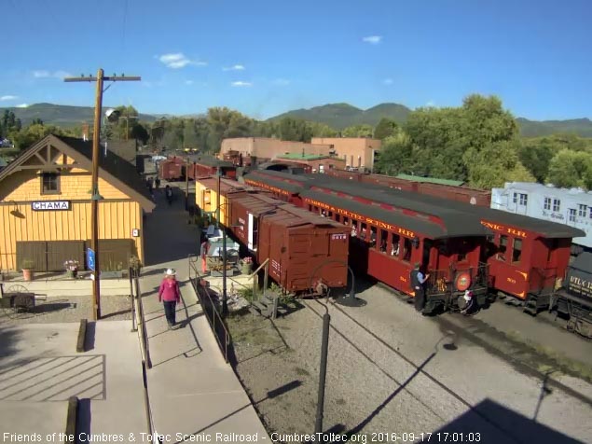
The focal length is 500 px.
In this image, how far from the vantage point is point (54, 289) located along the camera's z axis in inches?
682

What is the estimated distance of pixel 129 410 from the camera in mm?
9688

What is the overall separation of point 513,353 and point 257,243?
33.8 ft

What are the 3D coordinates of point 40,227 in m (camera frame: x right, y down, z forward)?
(-9.87, 0.20, 19.14)

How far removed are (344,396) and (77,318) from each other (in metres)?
8.79

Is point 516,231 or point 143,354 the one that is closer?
point 143,354

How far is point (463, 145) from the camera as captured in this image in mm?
55062

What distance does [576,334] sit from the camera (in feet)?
49.7

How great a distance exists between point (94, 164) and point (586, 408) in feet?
46.4

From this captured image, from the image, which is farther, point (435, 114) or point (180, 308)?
point (435, 114)

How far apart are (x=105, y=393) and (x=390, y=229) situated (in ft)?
34.7

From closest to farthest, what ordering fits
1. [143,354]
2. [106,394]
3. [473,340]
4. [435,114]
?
[106,394]
[143,354]
[473,340]
[435,114]

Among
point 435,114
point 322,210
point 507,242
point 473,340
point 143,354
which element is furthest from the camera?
point 435,114

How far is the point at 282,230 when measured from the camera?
16844 millimetres

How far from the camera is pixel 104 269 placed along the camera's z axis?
768 inches

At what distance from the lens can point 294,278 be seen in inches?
657

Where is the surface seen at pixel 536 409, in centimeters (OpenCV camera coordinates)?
(520, 406, 1071)

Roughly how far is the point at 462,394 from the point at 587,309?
6.11 metres

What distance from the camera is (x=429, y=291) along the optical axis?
15859 mm

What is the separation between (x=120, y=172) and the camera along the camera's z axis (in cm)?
2309

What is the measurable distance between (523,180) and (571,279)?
38.1 meters

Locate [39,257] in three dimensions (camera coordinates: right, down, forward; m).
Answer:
(-9.86, 1.38, 19.05)
